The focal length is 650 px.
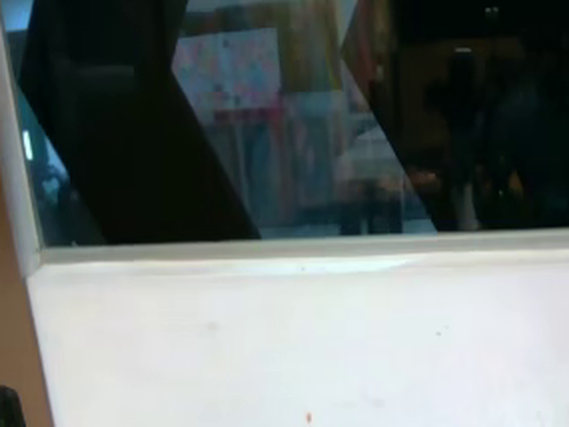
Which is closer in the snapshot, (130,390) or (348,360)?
(348,360)

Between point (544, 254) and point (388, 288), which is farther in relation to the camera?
point (388, 288)

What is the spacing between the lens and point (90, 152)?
0.83m

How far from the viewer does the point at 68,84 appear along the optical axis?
2.668 ft

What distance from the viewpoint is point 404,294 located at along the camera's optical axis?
717 mm

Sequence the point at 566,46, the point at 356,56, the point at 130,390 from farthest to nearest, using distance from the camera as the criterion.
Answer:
the point at 130,390 > the point at 356,56 > the point at 566,46

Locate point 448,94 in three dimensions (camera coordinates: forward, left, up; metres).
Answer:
(0.689, -0.178, 0.129)

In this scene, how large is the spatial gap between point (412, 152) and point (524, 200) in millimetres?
133

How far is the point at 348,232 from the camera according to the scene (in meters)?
0.76

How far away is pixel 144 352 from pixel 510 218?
470mm

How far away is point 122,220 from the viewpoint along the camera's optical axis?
2.742 ft

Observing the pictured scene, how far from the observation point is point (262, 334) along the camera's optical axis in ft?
2.55

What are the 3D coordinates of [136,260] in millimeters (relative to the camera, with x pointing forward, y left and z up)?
(813, 180, -57)

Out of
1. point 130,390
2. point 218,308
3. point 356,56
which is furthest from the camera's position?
point 130,390

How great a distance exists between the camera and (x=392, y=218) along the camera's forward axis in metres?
0.74

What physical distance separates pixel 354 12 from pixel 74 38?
34.4cm

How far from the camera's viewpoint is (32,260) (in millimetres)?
843

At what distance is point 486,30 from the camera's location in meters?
0.66

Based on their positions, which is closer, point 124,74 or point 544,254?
point 544,254

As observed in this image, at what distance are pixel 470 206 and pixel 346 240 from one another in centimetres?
14.6

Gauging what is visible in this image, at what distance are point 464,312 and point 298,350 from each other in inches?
7.82

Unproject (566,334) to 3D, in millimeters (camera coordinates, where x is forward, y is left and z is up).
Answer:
(677, -302, -130)

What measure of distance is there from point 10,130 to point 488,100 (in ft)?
1.85
